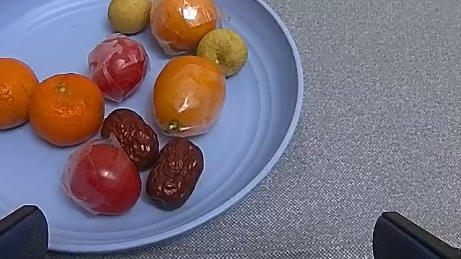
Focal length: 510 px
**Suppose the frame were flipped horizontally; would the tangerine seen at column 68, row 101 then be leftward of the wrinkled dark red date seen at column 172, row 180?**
no

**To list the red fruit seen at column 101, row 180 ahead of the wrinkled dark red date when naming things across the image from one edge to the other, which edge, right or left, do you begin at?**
left

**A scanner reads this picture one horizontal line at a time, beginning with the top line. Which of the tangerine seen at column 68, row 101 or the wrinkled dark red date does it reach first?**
the tangerine

